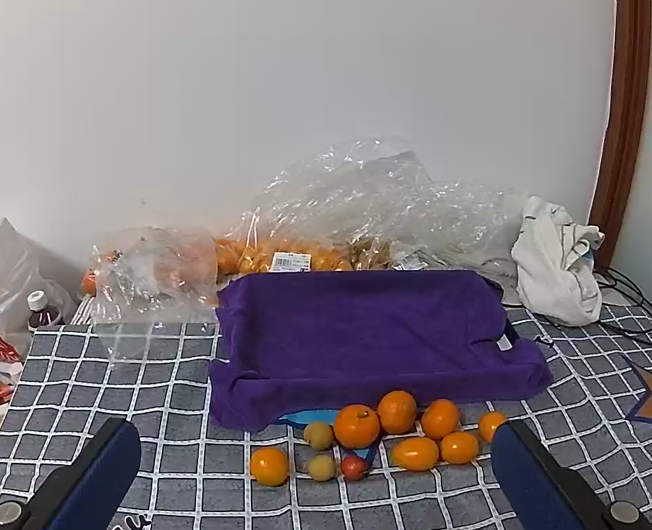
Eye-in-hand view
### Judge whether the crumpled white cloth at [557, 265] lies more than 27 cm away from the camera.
Yes

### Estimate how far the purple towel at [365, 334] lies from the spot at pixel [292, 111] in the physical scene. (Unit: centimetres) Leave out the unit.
35.5

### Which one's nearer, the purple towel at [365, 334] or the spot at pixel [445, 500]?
spot at pixel [445, 500]

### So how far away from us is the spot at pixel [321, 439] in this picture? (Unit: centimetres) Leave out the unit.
35.8

